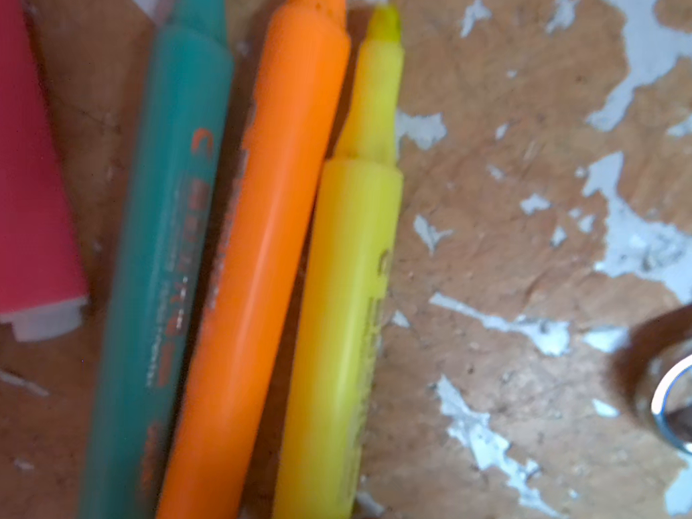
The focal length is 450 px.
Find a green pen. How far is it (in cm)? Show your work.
Pixel: (190, 72)
Edge pixels: (120, 245), (200, 259)
Span in pixels = √((200 - 120)² + (259 - 245)²) = 81 px
True span ≈ 1.4 cm
Distance = focal length × true span / span in pixels = 450 × 1.4 / 81 = 7.8 cm
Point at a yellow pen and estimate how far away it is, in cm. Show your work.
Pixel: (360, 192)
Edge pixels: (296, 346), (374, 358)
Span in pixels = √((374 - 296)² + (358 - 346)²) = 79 px
True span ≈ 1.4 cm
Distance = focal length × true span / span in pixels = 450 × 1.4 / 79 = 8.0 cm
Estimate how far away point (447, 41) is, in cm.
8.6
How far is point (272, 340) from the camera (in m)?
0.08
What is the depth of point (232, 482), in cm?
8.6
